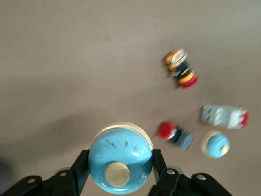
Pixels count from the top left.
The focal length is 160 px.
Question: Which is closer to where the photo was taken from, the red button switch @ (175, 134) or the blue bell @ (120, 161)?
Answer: The blue bell.

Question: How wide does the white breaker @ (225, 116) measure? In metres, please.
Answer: 0.051 metres

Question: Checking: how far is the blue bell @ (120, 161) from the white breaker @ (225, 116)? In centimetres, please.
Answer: About 30.8 centimetres apart.

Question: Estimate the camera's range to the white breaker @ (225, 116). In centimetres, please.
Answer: Its depth is about 34.5 centimetres.

